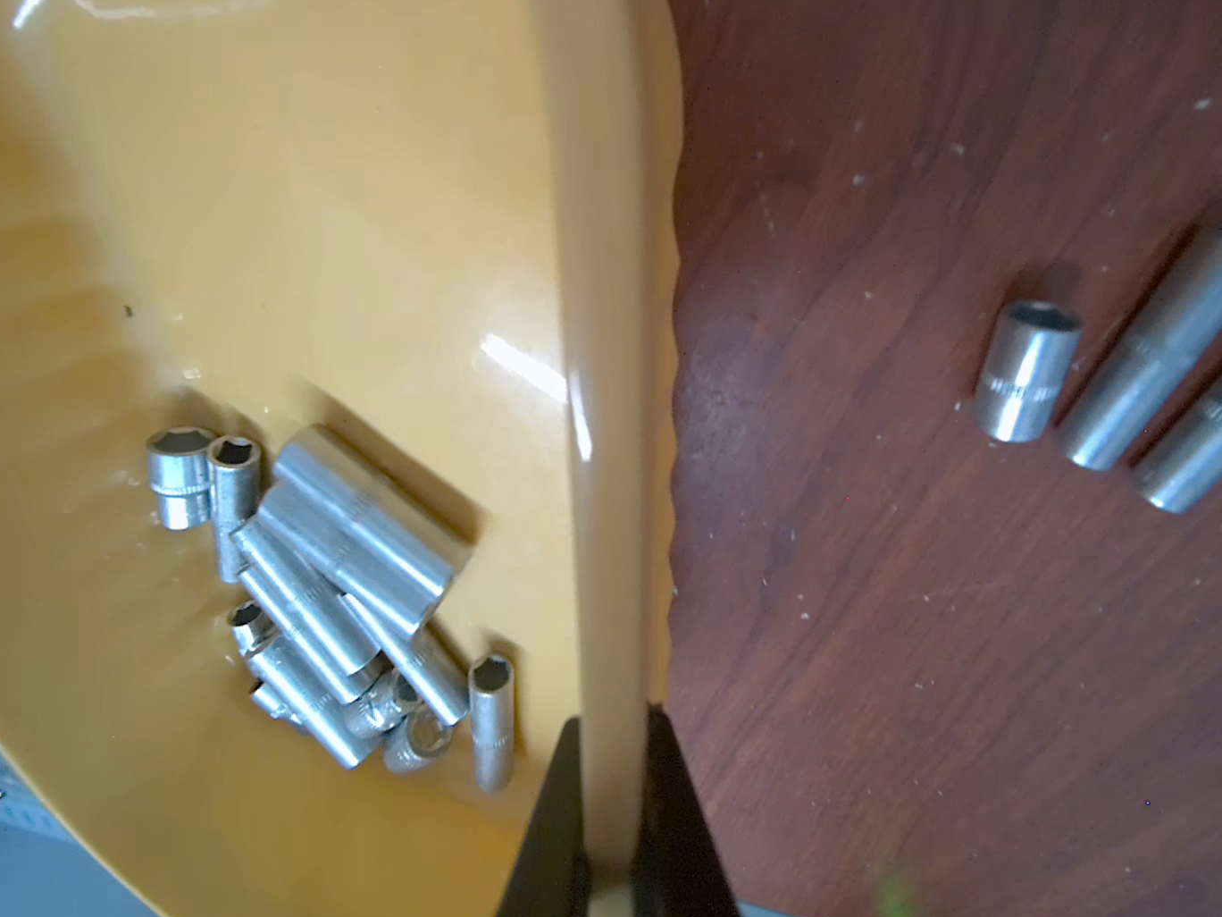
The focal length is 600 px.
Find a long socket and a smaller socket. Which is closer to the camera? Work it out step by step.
Long socket: at (1218, 269), depth ≈ 10.9 cm
Smaller socket: at (177, 448), depth ≈ 17.2 cm
Depths: 10.9 < 17.2
Closer to the camera: long socket
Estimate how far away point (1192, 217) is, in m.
0.113
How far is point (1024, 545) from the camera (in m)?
0.157
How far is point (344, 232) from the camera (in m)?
0.135
